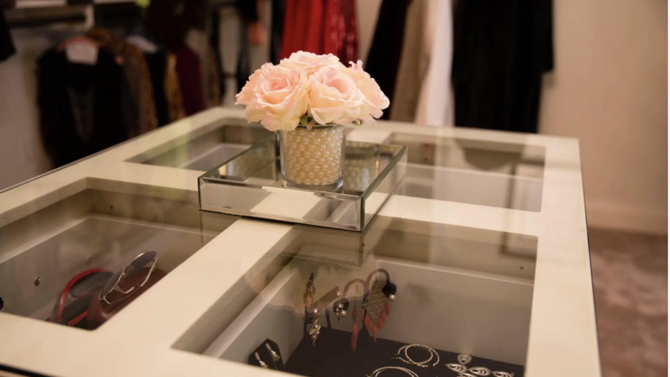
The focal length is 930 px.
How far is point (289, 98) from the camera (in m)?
1.348
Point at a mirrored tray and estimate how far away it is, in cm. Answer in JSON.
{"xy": [305, 205], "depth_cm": 136.0}
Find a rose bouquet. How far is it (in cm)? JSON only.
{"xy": [311, 94], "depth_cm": 136.2}
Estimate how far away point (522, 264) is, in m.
1.237
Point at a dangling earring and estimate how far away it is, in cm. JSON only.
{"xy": [378, 302], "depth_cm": 116.5}
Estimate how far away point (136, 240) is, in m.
1.347
